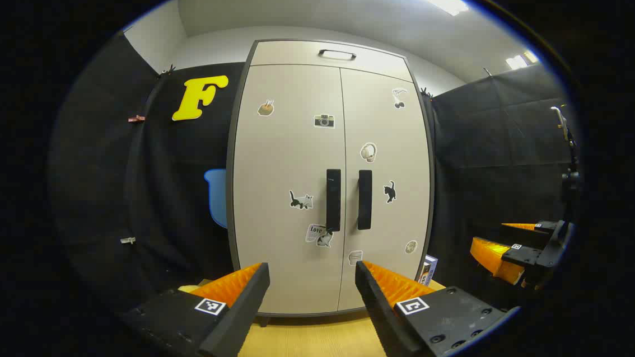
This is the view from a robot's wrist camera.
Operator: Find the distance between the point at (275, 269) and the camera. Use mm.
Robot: 378 mm
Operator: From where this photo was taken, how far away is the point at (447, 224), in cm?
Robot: 70.8 cm
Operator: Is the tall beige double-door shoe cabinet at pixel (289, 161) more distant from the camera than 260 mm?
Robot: yes
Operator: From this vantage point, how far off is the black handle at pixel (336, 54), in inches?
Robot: 16.4 in
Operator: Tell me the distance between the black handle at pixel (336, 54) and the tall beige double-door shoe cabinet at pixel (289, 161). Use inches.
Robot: 15.8 in
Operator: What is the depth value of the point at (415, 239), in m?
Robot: 0.433 m
